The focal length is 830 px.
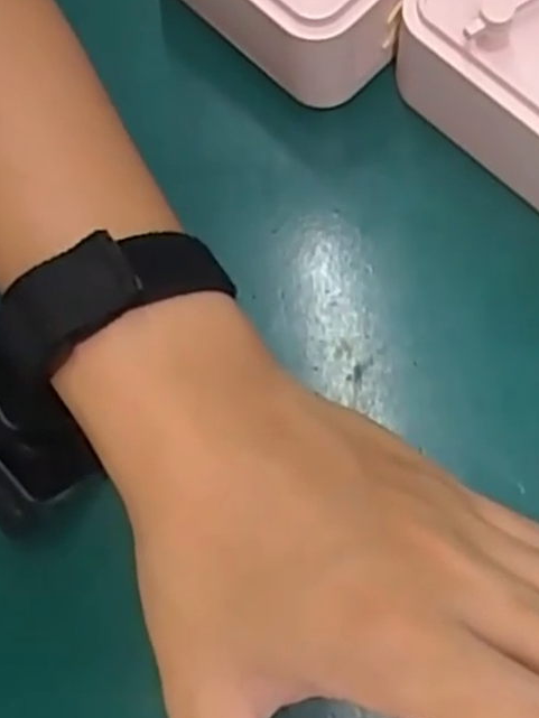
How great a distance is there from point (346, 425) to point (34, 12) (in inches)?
6.33

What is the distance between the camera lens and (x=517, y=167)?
26.8 centimetres

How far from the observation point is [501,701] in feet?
0.58

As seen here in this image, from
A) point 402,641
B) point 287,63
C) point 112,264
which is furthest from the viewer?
point 287,63

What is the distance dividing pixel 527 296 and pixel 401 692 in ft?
0.47

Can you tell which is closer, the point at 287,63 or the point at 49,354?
the point at 49,354

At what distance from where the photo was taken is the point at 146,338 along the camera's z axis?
8.92 inches

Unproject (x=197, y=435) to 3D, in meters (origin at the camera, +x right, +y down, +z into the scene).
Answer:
(-0.019, 0.020, 0.224)

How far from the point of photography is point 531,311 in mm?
276

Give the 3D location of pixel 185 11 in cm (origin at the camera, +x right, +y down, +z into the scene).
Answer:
(-3.1, -13.0, 31.1)

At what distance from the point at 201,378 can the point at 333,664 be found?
80 millimetres

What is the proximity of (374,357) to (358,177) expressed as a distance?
71mm

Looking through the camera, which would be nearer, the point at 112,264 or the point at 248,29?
the point at 112,264

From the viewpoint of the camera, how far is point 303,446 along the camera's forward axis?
0.23 meters

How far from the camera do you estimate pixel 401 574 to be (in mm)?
201

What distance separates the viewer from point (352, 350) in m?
0.28

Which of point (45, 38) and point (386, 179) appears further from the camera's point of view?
point (386, 179)

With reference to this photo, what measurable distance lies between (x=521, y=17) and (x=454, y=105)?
0.115 ft

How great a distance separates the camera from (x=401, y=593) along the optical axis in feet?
0.65

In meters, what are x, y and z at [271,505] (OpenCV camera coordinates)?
(0.001, 0.038, 0.216)

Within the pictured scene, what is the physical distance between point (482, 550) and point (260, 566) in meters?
0.06

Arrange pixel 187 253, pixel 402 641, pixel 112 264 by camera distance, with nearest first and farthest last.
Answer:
pixel 402 641 → pixel 112 264 → pixel 187 253

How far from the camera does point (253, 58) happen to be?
0.30 metres
